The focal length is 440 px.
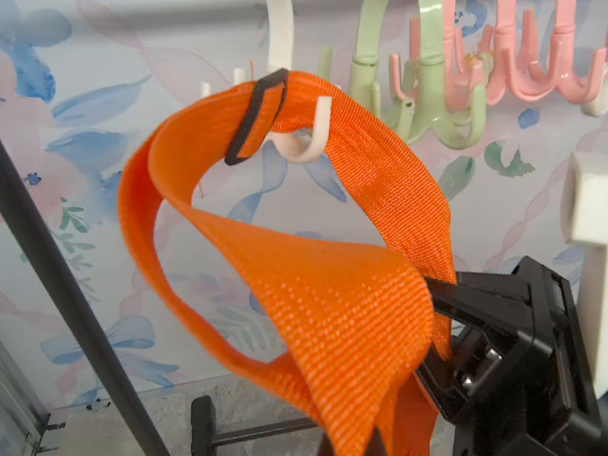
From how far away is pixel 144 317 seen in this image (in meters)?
0.62

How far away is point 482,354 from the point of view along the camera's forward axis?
209 millimetres

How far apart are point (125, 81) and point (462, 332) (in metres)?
0.39

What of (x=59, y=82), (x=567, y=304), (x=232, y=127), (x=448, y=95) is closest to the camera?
(x=232, y=127)

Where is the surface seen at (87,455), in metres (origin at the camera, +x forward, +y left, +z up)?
(0.621, 0.271, -0.270)

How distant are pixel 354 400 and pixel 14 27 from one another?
0.47 meters

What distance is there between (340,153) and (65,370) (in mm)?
596

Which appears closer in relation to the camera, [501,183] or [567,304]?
[567,304]

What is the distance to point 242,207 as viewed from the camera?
21.67 inches

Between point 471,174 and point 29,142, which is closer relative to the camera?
point 29,142

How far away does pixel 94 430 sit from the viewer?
2.125 ft

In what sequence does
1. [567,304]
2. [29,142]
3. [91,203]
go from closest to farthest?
[567,304]
[29,142]
[91,203]

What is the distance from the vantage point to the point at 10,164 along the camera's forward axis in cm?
25.0

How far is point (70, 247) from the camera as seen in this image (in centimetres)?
54.6

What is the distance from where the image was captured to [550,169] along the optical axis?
1.890 ft

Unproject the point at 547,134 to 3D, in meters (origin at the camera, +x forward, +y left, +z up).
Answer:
(0.544, -0.326, 0.117)

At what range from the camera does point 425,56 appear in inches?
9.08

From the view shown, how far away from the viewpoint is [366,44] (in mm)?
225

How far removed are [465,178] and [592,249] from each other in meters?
0.41

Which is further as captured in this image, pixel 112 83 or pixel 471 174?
pixel 471 174

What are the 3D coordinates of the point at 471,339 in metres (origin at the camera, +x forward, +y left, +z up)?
(0.214, -0.084, -0.051)

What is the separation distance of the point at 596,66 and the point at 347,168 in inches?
6.81

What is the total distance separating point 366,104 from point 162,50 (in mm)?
283
